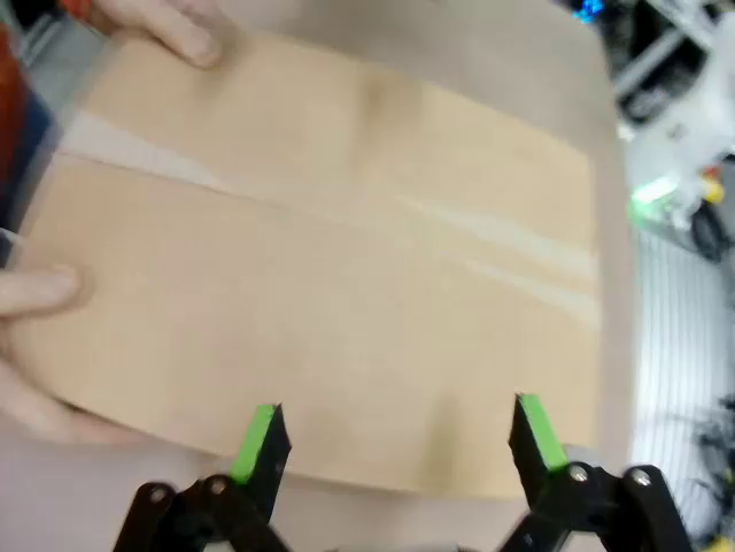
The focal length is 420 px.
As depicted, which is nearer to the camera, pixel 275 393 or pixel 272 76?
pixel 275 393

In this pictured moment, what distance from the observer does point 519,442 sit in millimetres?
128

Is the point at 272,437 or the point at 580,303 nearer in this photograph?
the point at 272,437

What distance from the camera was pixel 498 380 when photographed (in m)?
0.219

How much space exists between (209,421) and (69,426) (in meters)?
0.078

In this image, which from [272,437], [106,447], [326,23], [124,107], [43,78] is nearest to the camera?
[272,437]

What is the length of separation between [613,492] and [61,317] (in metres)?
0.237

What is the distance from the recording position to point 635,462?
478mm

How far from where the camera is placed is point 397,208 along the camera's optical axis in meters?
0.232

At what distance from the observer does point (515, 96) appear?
0.433 meters

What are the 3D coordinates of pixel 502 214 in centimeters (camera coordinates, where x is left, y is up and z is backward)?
(-8.5, 4.3, -25.1)

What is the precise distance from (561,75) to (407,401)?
497 mm

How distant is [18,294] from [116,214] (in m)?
0.068

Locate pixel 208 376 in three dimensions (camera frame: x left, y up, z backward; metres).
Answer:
(0.075, -0.044, -0.183)

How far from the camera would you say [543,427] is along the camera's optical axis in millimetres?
115

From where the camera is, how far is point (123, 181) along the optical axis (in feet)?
0.641

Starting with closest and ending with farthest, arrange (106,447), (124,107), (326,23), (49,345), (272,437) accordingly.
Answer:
(272,437) < (49,345) < (124,107) < (106,447) < (326,23)

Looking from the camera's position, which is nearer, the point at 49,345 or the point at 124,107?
the point at 49,345

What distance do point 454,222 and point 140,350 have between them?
7.24 inches

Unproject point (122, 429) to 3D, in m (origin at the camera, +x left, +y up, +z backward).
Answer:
(0.128, -0.077, -0.182)

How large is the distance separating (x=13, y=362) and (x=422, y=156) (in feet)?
0.865

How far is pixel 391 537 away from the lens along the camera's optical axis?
10.65 inches

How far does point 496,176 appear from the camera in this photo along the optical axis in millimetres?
259
